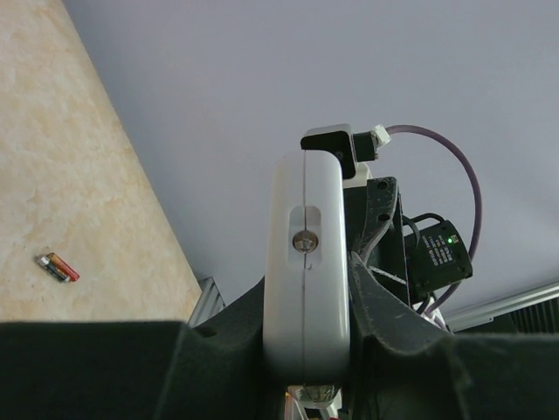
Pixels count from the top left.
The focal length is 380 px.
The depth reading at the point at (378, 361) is 7 cm.
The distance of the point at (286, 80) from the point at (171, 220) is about 38 cm.
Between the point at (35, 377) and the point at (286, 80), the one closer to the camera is the point at (35, 377).
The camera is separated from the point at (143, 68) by 74 cm.
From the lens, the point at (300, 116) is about 75 cm away.
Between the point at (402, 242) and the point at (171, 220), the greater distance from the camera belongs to the point at (171, 220).
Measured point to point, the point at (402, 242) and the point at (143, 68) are 66 cm apart.
